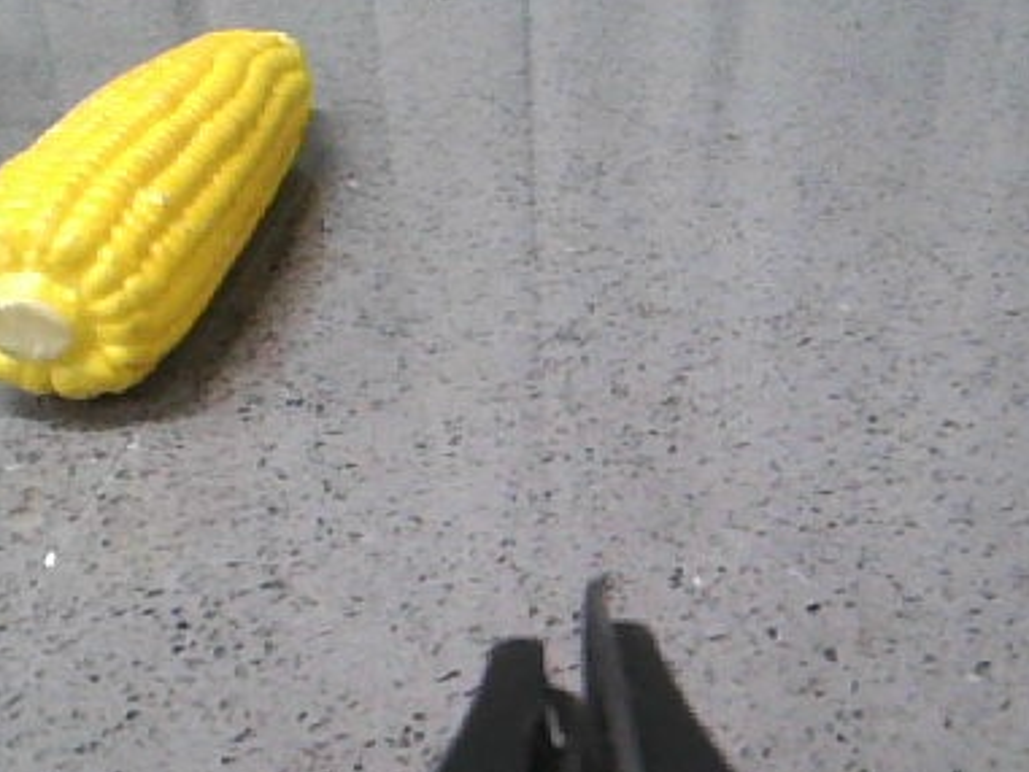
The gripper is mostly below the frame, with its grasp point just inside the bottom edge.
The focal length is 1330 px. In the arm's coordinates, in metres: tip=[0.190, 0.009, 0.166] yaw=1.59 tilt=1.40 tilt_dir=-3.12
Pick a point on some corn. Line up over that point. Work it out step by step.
Corn: pixel (87, 255)
Going straight down, the gripper lands: below the image
Offset right in the image ≈ -0.096 m
Offset up in the image ≈ 0.153 m
Image right, in the arm's axes = (cos(yaw), sin(yaw)) = (cos(1.59), sin(1.59)) = (-0.019, 1.000)
Image up, in the arm's axes = (-sin(yaw), cos(yaw)) = (-1.000, -0.019)
Move = offset right * image right + offset up * image up = -0.096 * (-0.019, 1.000) + 0.153 * (-1.000, -0.019) = (-0.151, -0.099) m
Target = tip + move = (0.190, 0.009) + (-0.151, -0.099) = (0.039, -0.090) m
Length of the move = sqrt((-0.151)^2 + (-0.099)^2) = 0.181 m
Lined up to begin with (within 0.02 m)? 0.181 >= 0.02, so no
